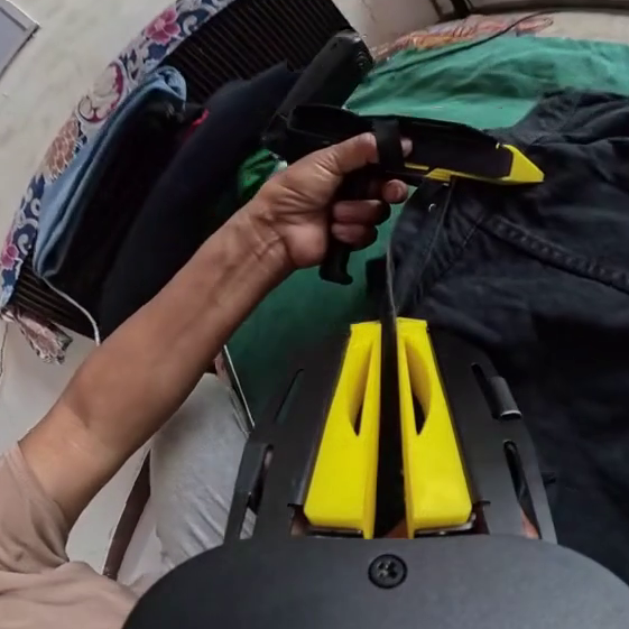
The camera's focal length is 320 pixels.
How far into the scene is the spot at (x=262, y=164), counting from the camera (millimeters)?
467 mm
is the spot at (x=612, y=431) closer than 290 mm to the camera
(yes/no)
yes
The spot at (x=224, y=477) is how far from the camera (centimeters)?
34.2 cm
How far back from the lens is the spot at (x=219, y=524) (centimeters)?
32.2 cm
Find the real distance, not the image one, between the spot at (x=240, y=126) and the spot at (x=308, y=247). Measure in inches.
13.5 in
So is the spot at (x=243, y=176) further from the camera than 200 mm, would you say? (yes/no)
yes
